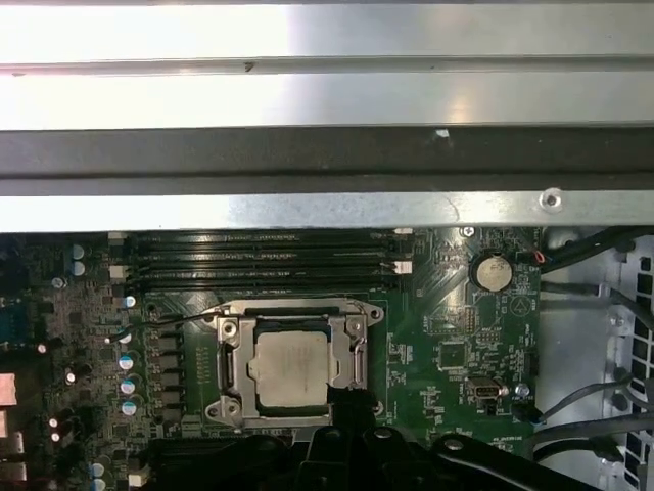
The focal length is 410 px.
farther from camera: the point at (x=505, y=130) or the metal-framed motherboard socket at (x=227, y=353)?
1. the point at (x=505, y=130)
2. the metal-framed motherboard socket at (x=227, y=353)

2

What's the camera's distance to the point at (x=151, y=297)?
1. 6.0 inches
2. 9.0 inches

2

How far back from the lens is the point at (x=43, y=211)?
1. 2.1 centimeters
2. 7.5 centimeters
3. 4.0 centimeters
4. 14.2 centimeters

2

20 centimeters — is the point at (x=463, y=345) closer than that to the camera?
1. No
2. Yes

1

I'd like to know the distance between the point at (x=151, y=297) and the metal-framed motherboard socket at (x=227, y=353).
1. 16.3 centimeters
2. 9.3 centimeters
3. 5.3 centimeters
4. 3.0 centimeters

3

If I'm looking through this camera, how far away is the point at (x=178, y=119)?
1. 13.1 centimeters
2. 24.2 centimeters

2

